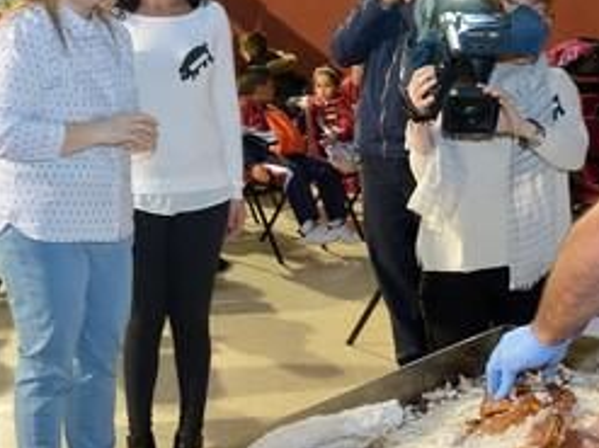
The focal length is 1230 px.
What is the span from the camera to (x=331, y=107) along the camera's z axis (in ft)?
26.5

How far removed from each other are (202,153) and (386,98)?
0.74 m

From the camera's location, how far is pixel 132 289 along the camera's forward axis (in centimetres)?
342

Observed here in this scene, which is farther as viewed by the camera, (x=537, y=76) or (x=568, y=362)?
(x=537, y=76)

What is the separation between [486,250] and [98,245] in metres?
1.11

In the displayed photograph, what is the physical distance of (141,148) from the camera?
311 centimetres

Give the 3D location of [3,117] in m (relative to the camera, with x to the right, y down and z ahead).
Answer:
(-0.72, -0.26, 2.97)

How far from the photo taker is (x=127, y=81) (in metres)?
3.20

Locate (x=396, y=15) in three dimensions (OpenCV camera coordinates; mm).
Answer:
(290, -637, 3920)

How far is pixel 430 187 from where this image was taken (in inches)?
142

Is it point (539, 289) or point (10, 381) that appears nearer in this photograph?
point (539, 289)

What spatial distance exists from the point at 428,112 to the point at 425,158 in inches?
12.5

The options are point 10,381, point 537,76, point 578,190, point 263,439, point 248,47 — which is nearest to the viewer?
point 263,439

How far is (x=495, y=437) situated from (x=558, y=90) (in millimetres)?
1474

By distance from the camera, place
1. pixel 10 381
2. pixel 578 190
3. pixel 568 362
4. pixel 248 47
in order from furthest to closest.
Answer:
pixel 248 47
pixel 578 190
pixel 10 381
pixel 568 362

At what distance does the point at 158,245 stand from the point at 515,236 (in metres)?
0.99

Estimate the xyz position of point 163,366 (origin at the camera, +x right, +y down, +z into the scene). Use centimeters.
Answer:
(-56, 59, 509)

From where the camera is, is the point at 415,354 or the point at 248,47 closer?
the point at 415,354

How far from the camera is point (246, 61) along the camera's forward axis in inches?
383

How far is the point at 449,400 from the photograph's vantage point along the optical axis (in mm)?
2654

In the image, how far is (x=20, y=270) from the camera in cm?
304

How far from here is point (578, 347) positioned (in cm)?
298

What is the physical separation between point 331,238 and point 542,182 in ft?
11.7
